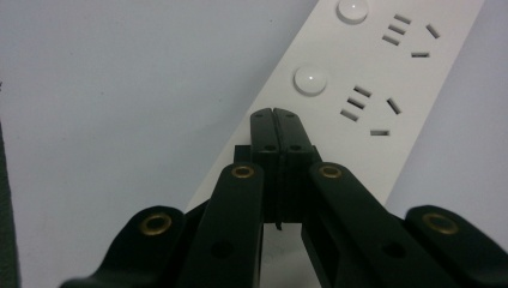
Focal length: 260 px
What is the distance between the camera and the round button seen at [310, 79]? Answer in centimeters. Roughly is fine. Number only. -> 11
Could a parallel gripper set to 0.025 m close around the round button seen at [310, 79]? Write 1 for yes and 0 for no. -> 1
